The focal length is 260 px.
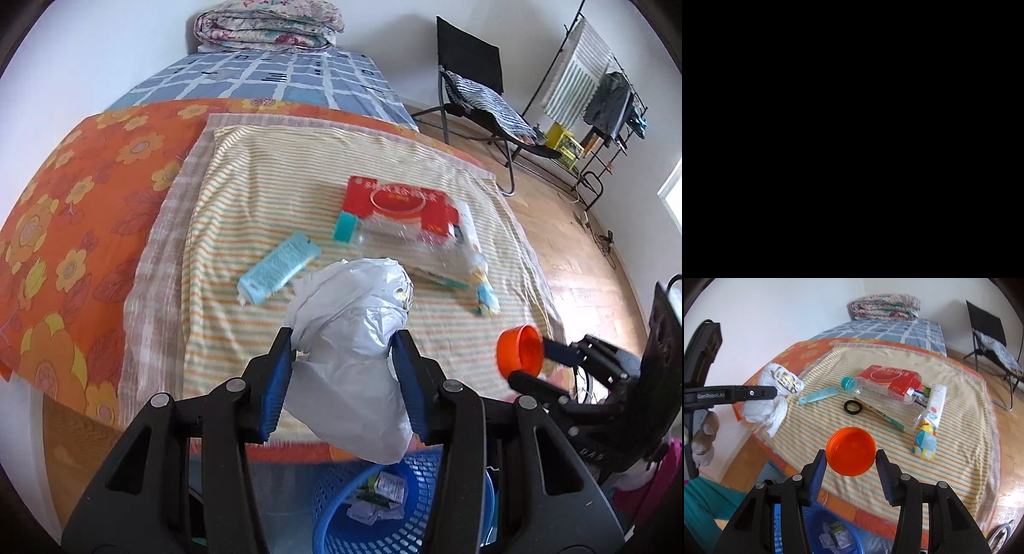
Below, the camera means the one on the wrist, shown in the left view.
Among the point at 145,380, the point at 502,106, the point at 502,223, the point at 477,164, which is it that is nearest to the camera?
the point at 145,380

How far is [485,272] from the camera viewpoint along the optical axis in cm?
31.9

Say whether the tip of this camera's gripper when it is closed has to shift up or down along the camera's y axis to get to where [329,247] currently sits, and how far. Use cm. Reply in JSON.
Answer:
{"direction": "up", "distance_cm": 5.9}

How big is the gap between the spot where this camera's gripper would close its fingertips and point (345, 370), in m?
0.04

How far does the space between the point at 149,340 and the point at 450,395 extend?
24.0cm

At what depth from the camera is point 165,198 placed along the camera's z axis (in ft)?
0.95

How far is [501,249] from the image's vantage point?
396mm

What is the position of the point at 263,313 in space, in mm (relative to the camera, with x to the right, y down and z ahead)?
(-73, 41, 236)

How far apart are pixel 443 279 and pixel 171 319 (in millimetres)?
290

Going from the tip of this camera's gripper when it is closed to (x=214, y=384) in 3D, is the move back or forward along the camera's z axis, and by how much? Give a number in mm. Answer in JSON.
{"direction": "forward", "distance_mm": 61}

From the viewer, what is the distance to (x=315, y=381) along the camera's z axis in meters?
0.09

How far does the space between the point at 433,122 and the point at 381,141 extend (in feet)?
4.56

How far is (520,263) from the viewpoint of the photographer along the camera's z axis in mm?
394

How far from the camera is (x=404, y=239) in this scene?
0.31 meters

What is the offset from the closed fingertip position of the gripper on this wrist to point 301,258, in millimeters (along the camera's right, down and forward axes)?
(-43, -46, 144)

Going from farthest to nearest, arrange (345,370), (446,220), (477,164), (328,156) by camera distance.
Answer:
(477,164)
(328,156)
(446,220)
(345,370)

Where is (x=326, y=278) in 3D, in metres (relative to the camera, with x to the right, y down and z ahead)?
(-0.006, 0.004, 0.104)

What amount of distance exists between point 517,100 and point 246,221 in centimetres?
228.2

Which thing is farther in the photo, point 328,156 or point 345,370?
point 328,156

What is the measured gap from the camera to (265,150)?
0.36 meters

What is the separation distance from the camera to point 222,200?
11.39 inches

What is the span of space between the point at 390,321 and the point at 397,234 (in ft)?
0.72

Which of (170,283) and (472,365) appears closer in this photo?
(170,283)

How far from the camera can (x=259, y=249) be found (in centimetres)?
26.9

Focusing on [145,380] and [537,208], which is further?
[537,208]

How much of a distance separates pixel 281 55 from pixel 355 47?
68.8cm

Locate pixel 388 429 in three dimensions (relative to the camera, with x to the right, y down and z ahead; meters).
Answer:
(0.017, 0.060, 0.084)
